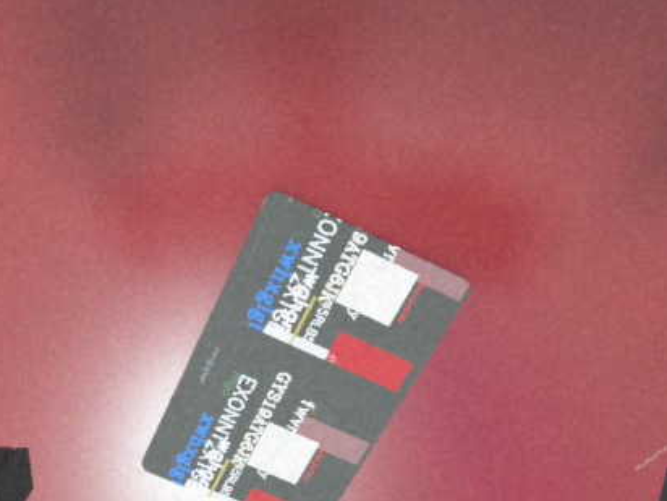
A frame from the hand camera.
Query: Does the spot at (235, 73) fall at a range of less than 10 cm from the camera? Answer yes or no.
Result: no
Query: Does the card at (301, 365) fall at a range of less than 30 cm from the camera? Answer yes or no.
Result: yes
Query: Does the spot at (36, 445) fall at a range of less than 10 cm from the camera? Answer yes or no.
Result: no
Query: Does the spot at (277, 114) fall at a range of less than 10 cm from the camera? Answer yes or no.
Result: no
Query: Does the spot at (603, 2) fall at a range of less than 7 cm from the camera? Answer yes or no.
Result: no
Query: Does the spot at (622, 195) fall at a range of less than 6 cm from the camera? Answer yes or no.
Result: no
